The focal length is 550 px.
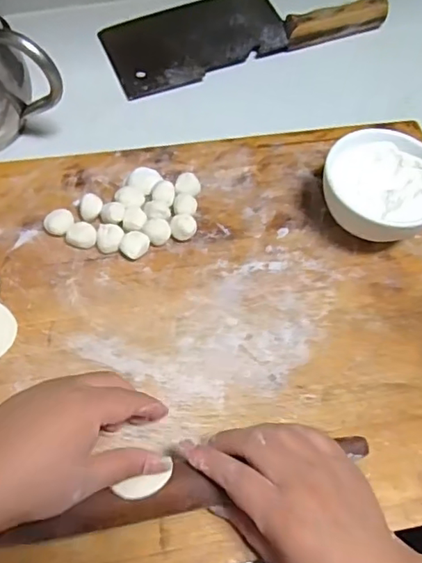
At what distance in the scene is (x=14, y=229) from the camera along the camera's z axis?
1.501ft

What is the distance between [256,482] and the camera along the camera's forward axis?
0.31 m

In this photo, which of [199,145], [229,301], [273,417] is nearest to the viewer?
[273,417]

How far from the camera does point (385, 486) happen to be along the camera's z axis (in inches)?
14.81

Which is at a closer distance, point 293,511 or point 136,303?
point 293,511

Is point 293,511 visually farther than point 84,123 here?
No

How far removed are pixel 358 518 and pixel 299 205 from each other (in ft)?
0.87

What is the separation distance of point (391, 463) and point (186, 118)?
38.2 cm

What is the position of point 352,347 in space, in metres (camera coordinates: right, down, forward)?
(0.111, 0.052, 0.423)

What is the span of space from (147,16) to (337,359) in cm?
44.3

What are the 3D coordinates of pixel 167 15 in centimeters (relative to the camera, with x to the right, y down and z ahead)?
(-4.7, -29.3, 62.7)

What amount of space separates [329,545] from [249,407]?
117mm

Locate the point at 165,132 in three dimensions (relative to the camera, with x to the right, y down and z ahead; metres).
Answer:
(-0.045, -0.148, 0.560)

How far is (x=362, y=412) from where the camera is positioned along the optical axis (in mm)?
401

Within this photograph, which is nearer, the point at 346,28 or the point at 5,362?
the point at 5,362

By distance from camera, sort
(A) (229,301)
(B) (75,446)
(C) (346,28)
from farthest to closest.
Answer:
(C) (346,28), (A) (229,301), (B) (75,446)

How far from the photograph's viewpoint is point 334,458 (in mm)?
335

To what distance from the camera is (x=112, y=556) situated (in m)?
0.34

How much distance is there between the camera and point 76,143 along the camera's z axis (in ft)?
1.78

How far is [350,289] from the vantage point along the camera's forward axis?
0.45 m

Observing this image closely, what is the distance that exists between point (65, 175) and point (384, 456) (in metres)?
0.35

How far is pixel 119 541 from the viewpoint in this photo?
34.7cm

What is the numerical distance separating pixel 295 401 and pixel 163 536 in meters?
0.13
